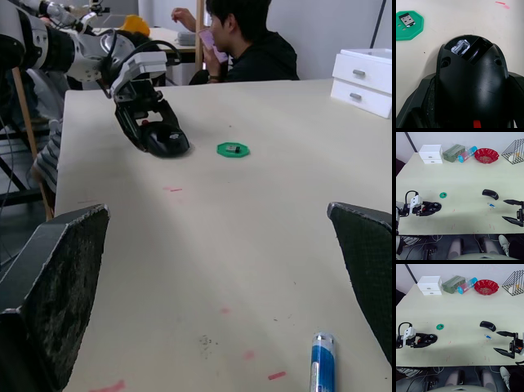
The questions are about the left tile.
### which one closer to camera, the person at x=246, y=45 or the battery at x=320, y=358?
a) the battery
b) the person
a)

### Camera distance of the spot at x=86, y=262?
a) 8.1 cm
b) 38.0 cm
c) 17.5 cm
a)

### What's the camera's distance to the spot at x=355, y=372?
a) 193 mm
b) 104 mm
a)

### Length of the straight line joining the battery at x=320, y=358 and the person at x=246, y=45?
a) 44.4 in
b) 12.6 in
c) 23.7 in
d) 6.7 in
a)

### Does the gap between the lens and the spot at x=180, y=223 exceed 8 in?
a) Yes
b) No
a)

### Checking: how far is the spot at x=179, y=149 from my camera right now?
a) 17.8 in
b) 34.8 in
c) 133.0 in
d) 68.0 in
a)

